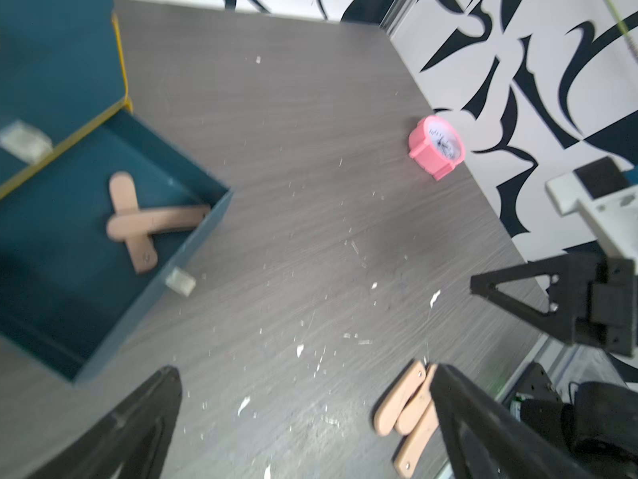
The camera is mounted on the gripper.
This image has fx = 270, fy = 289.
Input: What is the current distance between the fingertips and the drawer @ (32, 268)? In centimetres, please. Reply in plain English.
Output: From the fingertips, the distance to the drawer @ (32, 268) comes to 27.3 centimetres.
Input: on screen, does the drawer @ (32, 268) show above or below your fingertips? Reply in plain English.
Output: The drawer @ (32, 268) appears above the fingertips in the photo.
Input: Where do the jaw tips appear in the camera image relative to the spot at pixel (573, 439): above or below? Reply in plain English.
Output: In the camera image, the jaw tips are above the spot at pixel (573, 439).
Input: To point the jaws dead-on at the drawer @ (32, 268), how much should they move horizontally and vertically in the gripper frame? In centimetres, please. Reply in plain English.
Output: The alignment correction needed for the drawer @ (32, 268) in the gripper frame is 23.4 centimetres to the left and 4.5 centimetres down.
